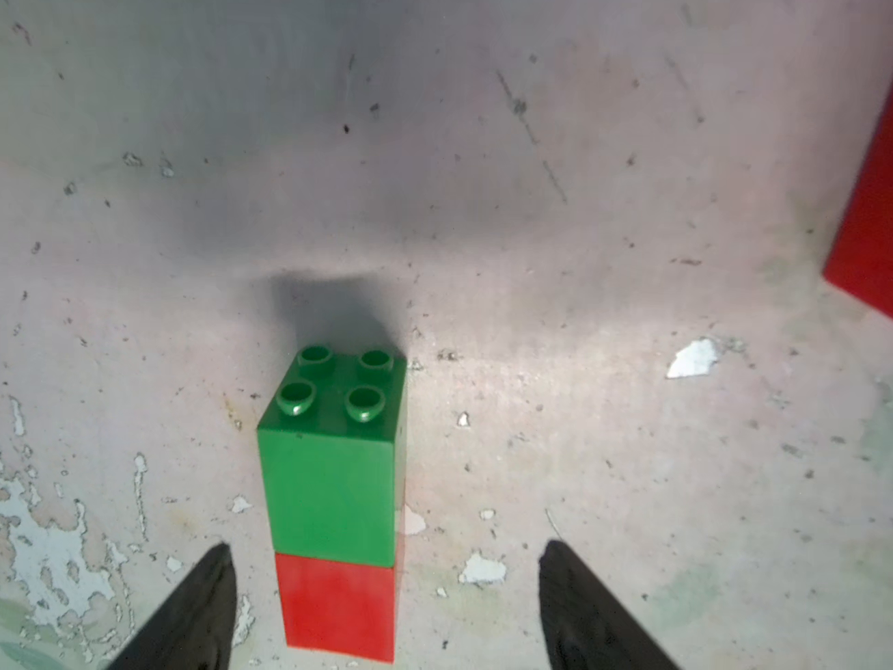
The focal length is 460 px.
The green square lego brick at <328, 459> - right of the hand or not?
no
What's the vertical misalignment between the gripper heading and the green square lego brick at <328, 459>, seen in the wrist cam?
up 0.012 m
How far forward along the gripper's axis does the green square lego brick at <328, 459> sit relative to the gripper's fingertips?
around 0.011 m
